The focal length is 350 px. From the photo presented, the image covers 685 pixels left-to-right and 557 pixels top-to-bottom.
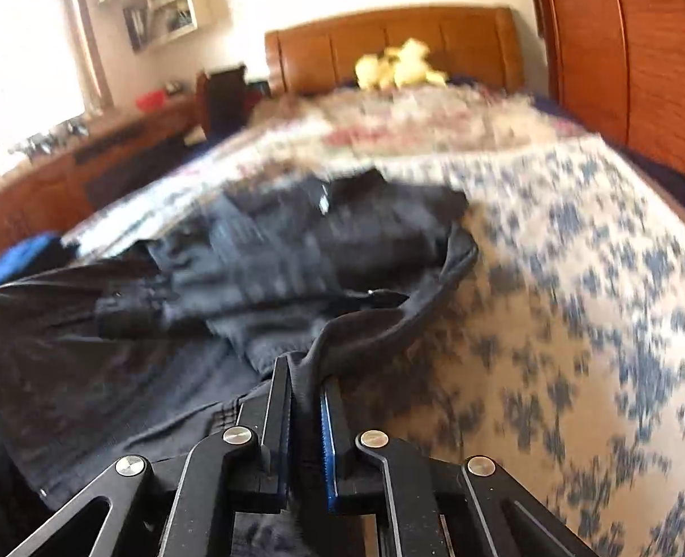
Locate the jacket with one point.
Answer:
[210, 270]

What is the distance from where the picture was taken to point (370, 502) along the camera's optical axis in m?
0.06

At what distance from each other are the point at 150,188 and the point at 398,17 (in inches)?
61.21

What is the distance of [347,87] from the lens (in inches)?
63.05

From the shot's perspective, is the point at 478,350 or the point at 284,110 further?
the point at 284,110

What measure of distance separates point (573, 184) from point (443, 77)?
1.18 metres

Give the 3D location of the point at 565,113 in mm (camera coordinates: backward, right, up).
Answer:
(-1040, 892, 627)

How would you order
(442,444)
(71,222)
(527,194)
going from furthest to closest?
(71,222)
(527,194)
(442,444)

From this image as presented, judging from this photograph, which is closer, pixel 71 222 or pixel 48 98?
pixel 71 222

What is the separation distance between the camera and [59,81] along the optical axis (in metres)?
1.27

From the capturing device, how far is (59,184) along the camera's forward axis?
1.02m

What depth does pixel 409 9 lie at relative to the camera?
4.769ft

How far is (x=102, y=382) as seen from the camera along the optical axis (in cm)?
28.5

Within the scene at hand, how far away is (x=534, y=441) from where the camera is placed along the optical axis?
0.663 ft

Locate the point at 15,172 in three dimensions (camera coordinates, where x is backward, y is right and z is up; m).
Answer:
(-0.864, -1.268, 0.428)

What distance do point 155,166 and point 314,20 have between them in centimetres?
122.5

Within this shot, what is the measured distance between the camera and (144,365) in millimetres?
314

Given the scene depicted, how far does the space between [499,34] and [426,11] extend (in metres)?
0.42
